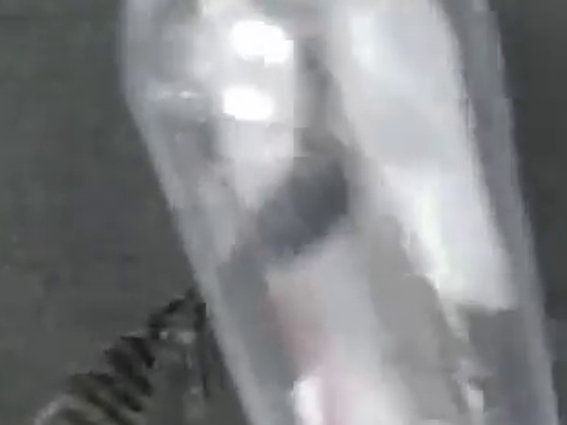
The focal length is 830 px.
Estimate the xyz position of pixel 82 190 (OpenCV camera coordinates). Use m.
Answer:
(-0.031, -0.003, 0.129)

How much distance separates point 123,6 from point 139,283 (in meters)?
0.04

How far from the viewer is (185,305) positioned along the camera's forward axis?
138mm

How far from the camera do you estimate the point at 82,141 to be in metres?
0.12

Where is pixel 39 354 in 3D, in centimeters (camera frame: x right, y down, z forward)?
(-4.2, 2.4, 14.4)

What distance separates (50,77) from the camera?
4.78 inches

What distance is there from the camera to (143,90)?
124 mm

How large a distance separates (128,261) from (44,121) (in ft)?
0.09

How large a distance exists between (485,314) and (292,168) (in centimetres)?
4.1

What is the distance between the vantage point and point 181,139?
0.425 ft

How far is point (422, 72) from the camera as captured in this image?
123mm

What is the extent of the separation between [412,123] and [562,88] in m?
0.02

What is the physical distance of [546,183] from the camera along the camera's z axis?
0.408 feet

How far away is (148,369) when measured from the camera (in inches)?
4.94

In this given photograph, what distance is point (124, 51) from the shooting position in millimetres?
120

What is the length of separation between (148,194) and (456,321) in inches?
2.11

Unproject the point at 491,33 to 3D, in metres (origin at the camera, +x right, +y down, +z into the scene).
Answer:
(0.029, -0.025, 0.116)
